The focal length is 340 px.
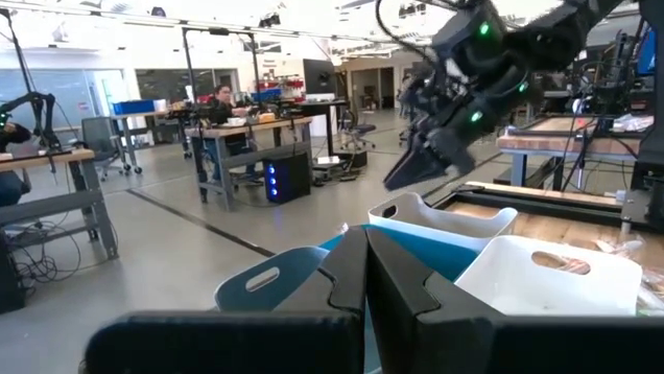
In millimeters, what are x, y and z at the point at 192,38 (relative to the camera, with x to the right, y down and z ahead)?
(-2156, -2301, 5225)

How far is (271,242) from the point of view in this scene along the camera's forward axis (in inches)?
108.12

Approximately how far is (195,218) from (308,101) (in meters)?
1.947

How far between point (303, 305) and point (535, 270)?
43.3 cm

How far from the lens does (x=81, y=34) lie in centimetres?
501.1

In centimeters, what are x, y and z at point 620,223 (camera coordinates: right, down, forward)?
(52.4, 6.5, 60.3)

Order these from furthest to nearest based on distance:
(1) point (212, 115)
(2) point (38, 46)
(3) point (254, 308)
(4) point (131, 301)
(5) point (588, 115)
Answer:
(2) point (38, 46)
(1) point (212, 115)
(4) point (131, 301)
(5) point (588, 115)
(3) point (254, 308)

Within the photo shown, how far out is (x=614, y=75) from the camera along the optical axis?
143.1 centimetres

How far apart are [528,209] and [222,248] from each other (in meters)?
2.432

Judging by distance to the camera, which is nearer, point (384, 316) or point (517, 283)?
point (384, 316)

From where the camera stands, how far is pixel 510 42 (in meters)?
0.376

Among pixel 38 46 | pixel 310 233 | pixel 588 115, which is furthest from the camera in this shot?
pixel 38 46

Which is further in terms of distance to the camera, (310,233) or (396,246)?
(310,233)

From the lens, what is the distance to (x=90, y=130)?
4885mm

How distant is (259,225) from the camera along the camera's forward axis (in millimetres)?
3141

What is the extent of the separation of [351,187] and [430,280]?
3.969m

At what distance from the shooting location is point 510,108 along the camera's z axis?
389 mm

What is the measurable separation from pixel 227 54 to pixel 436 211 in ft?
18.418

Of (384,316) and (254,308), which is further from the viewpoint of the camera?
(254,308)

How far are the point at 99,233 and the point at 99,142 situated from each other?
2867 mm

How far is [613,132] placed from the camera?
1.389 m

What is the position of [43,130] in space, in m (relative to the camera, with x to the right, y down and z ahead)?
(-1.943, -0.383, 2.266)

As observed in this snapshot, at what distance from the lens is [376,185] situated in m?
4.029
